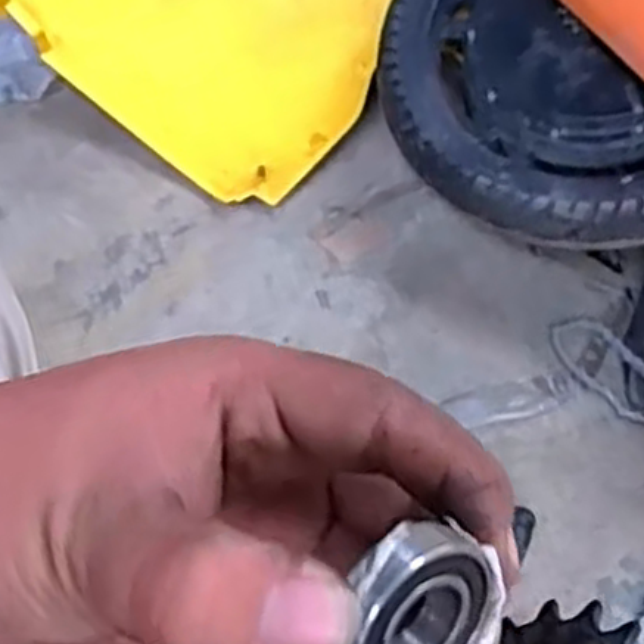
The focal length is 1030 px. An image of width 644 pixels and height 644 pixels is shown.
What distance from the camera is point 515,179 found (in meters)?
0.849

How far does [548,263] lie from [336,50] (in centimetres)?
29.5

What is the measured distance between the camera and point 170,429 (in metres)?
0.216

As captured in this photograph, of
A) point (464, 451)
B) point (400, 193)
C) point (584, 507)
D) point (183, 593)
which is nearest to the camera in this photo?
point (183, 593)

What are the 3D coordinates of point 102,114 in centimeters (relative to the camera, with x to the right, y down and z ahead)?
(-21.3, -20.1, 104.4)

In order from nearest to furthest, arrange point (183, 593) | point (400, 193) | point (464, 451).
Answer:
point (183, 593), point (464, 451), point (400, 193)

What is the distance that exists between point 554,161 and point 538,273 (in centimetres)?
12.6

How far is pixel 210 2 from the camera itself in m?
1.052

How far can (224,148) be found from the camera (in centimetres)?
102.9

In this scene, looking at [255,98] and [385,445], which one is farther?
[255,98]

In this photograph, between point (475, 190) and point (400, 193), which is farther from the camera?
point (400, 193)

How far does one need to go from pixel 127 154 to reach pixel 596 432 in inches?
20.84

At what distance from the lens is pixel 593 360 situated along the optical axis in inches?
35.72

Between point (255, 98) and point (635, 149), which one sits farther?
point (255, 98)

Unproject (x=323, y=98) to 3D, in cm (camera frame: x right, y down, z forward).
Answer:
(0.2, -21.6, 102.6)

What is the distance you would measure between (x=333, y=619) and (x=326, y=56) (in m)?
0.911

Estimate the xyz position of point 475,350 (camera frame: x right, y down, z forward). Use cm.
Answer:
(13.8, 2.5, 92.2)

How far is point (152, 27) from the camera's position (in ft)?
3.399

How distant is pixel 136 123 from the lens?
1.037 meters

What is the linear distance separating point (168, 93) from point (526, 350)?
0.427m

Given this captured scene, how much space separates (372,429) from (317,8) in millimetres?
902

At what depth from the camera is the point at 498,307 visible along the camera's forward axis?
950mm

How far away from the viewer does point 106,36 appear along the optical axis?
103.1 cm
